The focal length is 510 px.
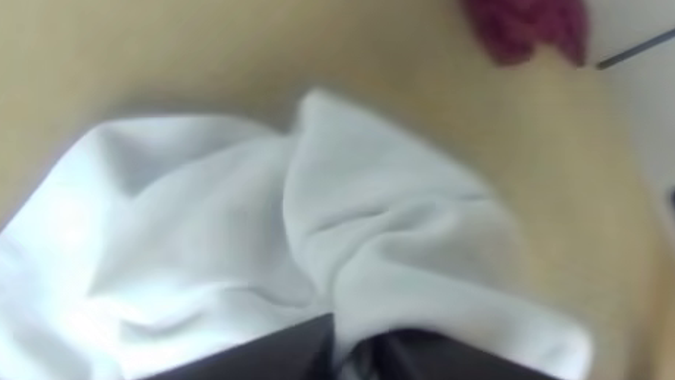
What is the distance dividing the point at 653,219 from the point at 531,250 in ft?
0.899

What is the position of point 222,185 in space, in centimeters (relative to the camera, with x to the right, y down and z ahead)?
(-4.5, -0.2, 19.4)

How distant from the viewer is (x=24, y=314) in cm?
16.1

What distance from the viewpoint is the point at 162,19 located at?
225 mm

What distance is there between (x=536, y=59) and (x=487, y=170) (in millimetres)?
156

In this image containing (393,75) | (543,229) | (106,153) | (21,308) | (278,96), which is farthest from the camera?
(543,229)

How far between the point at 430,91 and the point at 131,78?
0.189 m

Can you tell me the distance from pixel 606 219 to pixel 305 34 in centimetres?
32.7

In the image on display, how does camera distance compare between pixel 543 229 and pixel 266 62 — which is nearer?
pixel 266 62

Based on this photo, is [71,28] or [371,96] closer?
[71,28]

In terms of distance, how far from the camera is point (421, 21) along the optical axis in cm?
33.7

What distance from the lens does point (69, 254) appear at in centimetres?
17.7

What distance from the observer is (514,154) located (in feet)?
1.174

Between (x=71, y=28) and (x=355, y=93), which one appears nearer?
(x=71, y=28)

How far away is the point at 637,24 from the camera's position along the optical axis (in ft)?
4.541

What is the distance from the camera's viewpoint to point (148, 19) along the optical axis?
22.1 centimetres

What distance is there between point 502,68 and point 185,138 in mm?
270

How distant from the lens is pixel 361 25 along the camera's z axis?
30.0 cm

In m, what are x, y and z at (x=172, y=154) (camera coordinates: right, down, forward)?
(-0.070, -0.015, 0.207)

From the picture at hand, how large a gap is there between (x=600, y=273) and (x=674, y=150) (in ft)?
3.105

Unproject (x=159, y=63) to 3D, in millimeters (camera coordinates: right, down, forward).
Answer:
(-83, -58, 219)

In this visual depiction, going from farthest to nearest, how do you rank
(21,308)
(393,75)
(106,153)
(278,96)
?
1. (393,75)
2. (278,96)
3. (106,153)
4. (21,308)

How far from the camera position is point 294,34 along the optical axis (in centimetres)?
26.9
